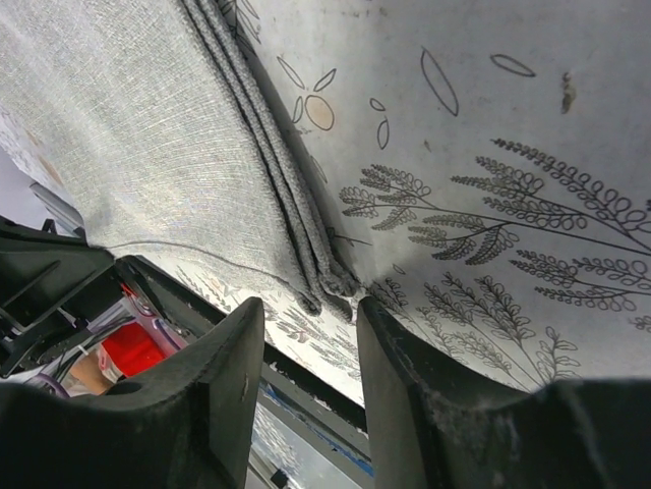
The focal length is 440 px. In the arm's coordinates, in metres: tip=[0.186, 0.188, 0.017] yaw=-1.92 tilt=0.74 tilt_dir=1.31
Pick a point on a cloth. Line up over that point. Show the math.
Cloth: pixel (120, 78)
Where the gripper would land: (324, 290)
Error right in the picture: about -0.101 m
Error up in the picture: about 0.039 m
Picture right, in the arm's axes = (cos(yaw), sin(yaw)) = (cos(-1.92), sin(-1.92)) = (-0.342, -0.940)
Picture up, in the arm's axes = (-sin(yaw), cos(yaw)) = (0.940, -0.342)
Move = error right * picture right + error up * picture up = -0.101 * (-0.342, -0.940) + 0.039 * (0.940, -0.342) = (0.071, 0.082) m
Goal = tip + move = (0.186, 0.188) + (0.071, 0.082) = (0.257, 0.270) m
Distance to move = sqrt(0.071^2 + 0.082^2) = 0.108 m
Lined up already (within 0.02 m)? 0.108 >= 0.02, so no
